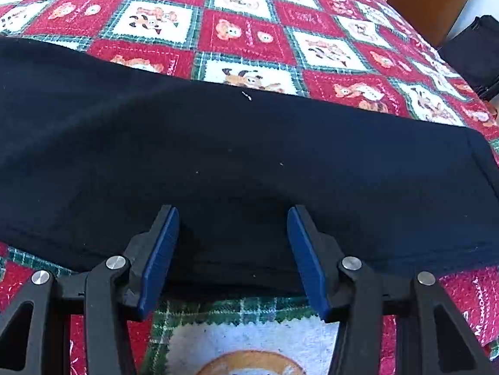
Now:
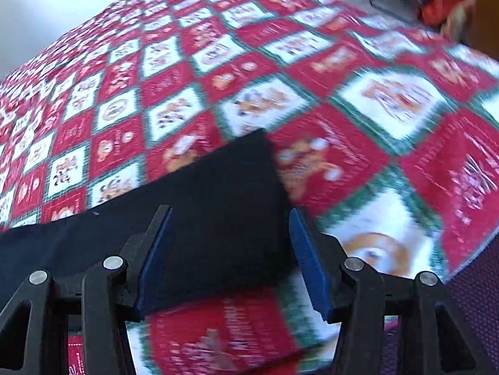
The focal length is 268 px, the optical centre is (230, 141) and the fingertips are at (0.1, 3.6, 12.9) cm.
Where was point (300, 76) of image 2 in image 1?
[457, 108]
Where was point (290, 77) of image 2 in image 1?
[450, 104]
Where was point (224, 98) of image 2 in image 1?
[393, 77]
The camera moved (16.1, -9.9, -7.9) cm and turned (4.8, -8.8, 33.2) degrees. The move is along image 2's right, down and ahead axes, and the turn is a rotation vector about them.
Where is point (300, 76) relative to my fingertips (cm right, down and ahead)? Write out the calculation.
In image 1: (457, 108)
Lens distortion: too large to triangulate
Depth by eye: about 27.8 cm
Right of the camera: about 7.5 cm
Down from the camera: about -7.0 cm
From the fingertips = (right, down, depth) - fingertips = (7.5, -7.0, 27.8) - (0.1, 3.6, 12.9) = (7.4, -10.6, 14.9) cm
Is that point where the fingertips would close? no
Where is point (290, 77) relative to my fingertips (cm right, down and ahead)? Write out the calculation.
In image 1: (450, 104)
Lens distortion: too large to triangulate
Depth by eye: about 28.4 cm
Right of the camera: about 6.6 cm
Down from the camera: about -6.9 cm
From the fingertips = (right, down, depth) - fingertips = (6.6, -6.9, 28.4) - (0.1, 3.6, 12.9) = (6.5, -10.5, 15.5) cm
Is that point where the fingertips would close? no
